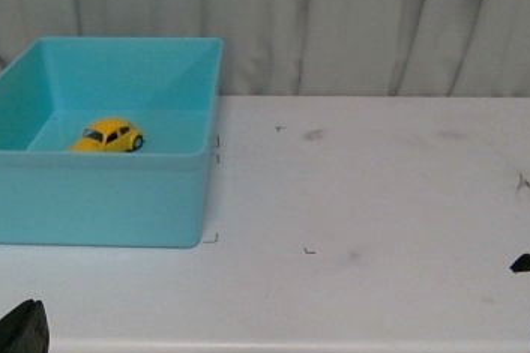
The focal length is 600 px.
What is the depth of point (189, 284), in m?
0.49
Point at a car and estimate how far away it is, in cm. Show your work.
Location: (111, 132)
Opposite edges: (81, 134), (141, 134)
Apparent size = 141 - 81 = 60 px
True size ≈ 6.6 cm
Distance = focal length * true size / apparent size = 600 * 6.6 / 60 = 66.0 cm
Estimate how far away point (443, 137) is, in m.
0.74
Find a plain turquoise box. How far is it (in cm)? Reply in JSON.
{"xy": [27, 135], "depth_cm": 69.5}
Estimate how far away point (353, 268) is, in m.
0.51
